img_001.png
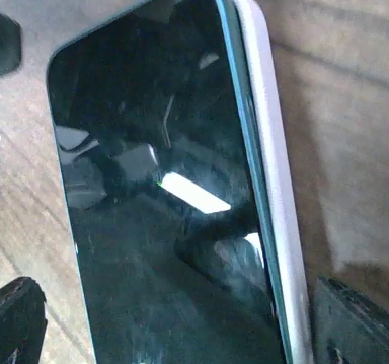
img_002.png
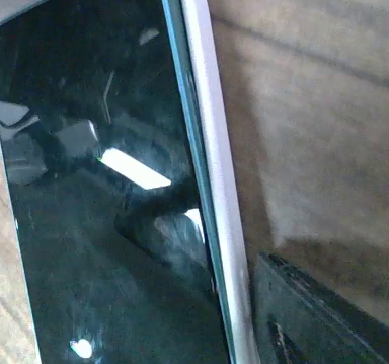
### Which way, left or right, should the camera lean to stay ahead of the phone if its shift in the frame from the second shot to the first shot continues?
Right.

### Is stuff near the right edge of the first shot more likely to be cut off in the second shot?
No.

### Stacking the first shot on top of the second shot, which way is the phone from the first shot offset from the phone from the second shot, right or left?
Right.

